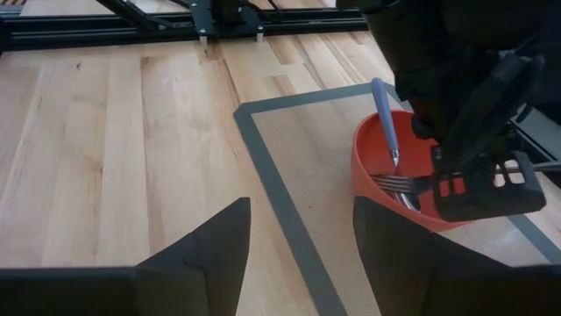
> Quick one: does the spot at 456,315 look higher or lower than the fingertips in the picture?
Lower
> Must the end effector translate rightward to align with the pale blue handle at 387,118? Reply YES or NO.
YES
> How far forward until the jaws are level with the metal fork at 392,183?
17.2 centimetres
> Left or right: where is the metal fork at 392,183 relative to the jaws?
Right
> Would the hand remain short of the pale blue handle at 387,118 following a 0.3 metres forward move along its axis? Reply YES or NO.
NO
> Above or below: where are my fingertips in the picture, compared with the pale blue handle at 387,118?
Below
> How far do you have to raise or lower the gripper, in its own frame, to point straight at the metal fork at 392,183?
7.0 centimetres down
